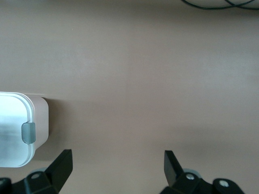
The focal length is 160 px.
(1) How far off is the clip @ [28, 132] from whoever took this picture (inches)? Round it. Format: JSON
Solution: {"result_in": 19}
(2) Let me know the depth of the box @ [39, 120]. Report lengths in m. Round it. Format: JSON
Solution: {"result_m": 0.54}
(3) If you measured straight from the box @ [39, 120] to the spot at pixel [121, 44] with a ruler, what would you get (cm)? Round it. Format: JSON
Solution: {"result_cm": 41}
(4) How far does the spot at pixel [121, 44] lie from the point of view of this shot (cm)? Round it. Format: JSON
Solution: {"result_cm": 60}
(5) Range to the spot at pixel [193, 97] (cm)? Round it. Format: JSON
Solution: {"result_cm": 61}
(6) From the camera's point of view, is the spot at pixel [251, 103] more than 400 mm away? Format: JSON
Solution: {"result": true}
